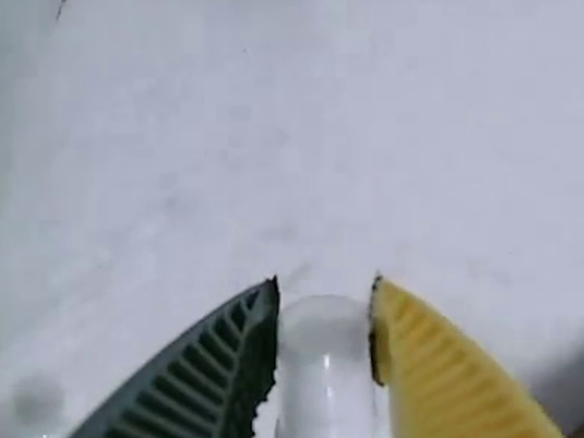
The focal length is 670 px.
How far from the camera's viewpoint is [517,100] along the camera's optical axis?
0.242m

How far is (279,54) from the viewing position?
0.228m

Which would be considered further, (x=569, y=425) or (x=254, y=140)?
(x=569, y=425)

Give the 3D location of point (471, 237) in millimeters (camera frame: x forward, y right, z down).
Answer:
(255, 69, 7)

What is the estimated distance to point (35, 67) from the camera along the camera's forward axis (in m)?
0.219

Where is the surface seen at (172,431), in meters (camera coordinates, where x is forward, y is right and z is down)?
(0.097, -0.017, 0.030)

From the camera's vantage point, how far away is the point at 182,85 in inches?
8.91

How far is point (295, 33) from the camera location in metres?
0.226

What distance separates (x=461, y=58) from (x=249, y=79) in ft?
0.248

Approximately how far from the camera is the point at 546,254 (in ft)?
0.855

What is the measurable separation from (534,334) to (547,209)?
5.3 cm

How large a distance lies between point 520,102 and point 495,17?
33 mm

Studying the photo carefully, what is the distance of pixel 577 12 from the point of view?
9.24 inches

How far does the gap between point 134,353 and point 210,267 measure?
4.2 centimetres

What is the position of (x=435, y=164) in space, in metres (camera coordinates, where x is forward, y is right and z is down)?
(0.245, 0.053, -0.020)

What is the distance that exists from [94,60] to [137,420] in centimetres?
15.2

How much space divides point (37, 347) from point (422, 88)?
16.4 centimetres

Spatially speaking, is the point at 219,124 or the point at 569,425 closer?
the point at 219,124

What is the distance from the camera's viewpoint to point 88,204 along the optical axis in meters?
0.234

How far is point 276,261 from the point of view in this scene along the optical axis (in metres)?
0.249
